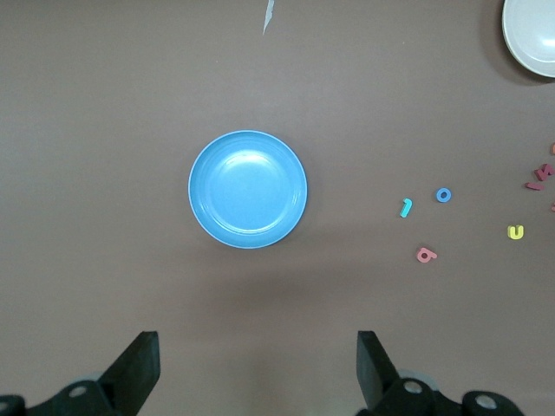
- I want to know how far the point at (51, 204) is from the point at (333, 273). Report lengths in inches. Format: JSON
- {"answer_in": 20.3}
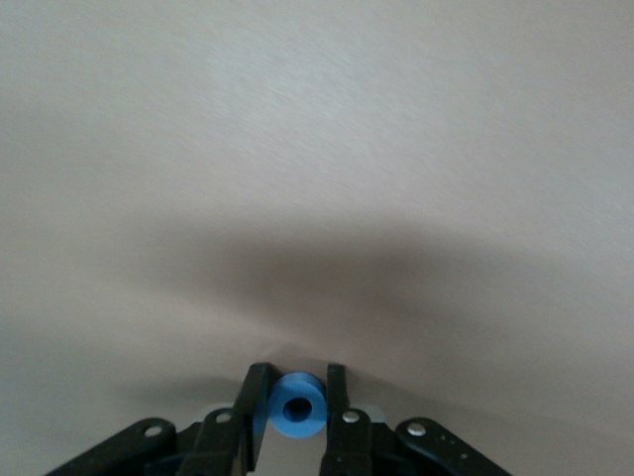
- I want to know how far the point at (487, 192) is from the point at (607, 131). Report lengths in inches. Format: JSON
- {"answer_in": 1.9}
